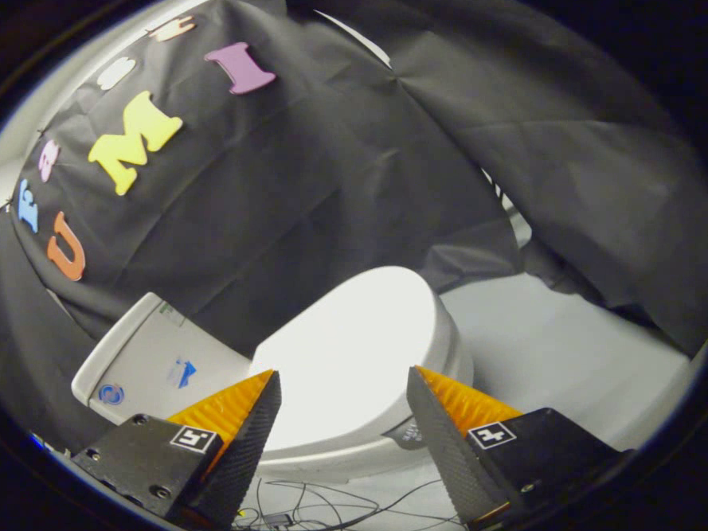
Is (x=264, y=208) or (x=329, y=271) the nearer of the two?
(x=264, y=208)

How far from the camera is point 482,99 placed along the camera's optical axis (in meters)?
0.38

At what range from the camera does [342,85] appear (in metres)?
0.64

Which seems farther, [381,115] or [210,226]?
[210,226]

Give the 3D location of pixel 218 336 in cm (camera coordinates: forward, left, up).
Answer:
(104.5, 63.6, -38.1)

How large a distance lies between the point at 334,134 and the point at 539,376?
106.0 cm

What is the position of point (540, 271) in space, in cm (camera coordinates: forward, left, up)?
(70.2, -63.5, -1.7)

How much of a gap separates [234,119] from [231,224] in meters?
0.46

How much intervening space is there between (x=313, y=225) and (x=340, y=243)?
0.13 metres

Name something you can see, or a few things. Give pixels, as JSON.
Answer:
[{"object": "shut toilet lid", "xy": [354, 348]}]

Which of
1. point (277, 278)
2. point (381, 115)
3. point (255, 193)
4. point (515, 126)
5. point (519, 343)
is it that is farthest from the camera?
point (277, 278)

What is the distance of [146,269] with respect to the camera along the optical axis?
820 millimetres

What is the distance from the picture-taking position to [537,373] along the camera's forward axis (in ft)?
1.56

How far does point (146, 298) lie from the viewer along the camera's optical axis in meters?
0.45

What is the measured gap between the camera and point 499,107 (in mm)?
361

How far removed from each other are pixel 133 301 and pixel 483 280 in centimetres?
155.1

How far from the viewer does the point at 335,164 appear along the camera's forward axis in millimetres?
852

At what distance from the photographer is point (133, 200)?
0.68 meters
